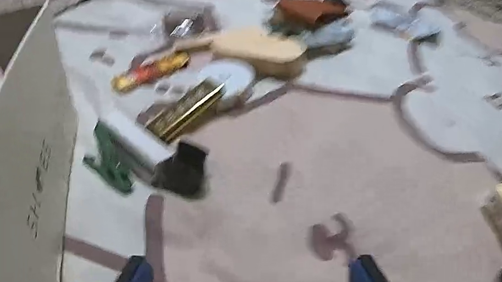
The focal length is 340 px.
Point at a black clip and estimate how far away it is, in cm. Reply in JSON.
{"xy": [185, 171], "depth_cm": 21.4}
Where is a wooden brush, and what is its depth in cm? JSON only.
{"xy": [263, 51], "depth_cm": 29.9}
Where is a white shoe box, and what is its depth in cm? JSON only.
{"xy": [20, 181], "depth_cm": 14.1}
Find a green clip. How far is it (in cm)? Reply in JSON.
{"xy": [108, 159], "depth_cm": 22.1}
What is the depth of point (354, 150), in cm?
24.6
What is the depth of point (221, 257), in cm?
19.4
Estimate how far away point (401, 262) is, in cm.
18.6
